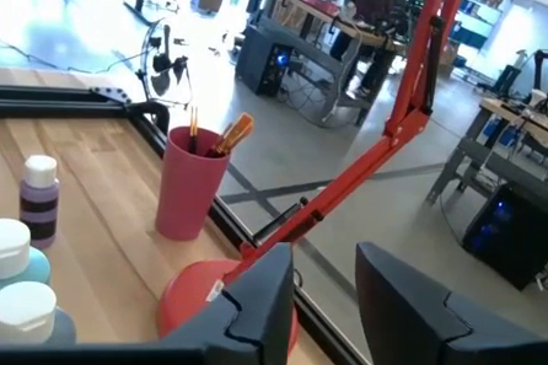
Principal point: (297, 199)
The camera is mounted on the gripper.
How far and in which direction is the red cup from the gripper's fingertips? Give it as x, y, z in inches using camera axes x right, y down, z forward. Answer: (-5.0, -1.7, 13.5)
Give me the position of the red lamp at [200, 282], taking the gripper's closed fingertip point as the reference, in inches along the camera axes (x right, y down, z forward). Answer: (-4.4, 3.0, 12.6)
